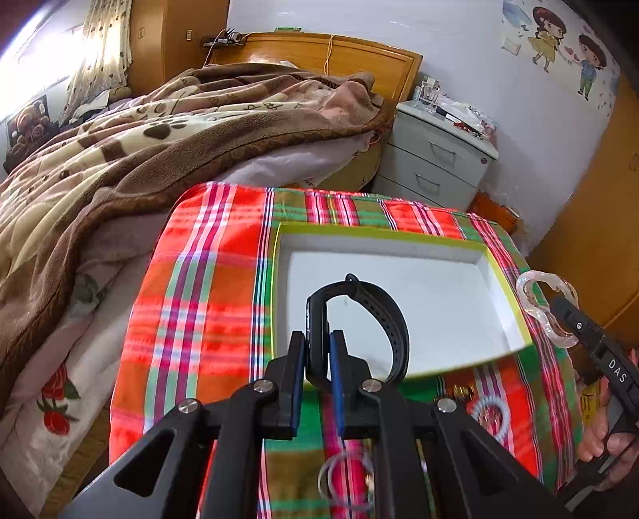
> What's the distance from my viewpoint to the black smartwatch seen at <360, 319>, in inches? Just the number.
8.6
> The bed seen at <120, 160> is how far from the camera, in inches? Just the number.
13.8
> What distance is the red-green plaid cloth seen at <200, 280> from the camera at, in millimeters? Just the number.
214
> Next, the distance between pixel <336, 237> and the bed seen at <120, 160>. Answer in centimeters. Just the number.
48.5
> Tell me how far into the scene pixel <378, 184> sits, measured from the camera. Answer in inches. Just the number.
36.1
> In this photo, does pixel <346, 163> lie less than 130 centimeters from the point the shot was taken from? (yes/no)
Yes.
